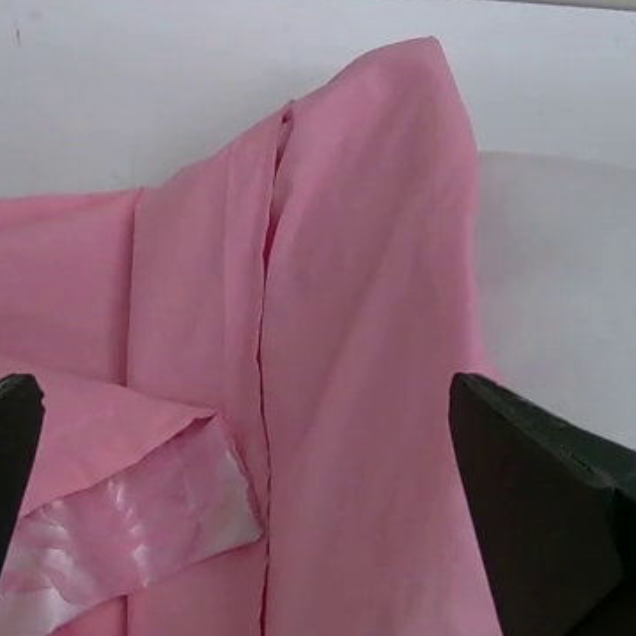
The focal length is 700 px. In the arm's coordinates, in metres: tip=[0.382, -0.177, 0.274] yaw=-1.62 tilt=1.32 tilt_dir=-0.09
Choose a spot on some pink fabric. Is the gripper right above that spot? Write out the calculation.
Pink fabric: pixel (284, 289)
Spot straight below the gripper: (190, 528)
Error right in the image ≈ 0.039 m
Error up in the image ≈ 0.104 m
Image right, in the arm's axes = (cos(yaw), sin(yaw)) = (cos(-1.62), sin(-1.62)) = (-0.049, -0.999)
Image up, in the arm's axes = (-sin(yaw), cos(yaw)) = (0.999, -0.049)
Move = error right × image right + error up × image up = 0.039 × (-0.049, -0.999) + 0.104 × (0.999, -0.049) = (0.102, -0.044) m
Target = tip + move = (0.382, -0.177) + (0.102, -0.044) = (0.484, -0.221) m
Distance to move = √(0.102² + (-0.044)²) = 0.111 m
Lined up (within 0.02 m)? 0.111 ≥ 0.02, so no
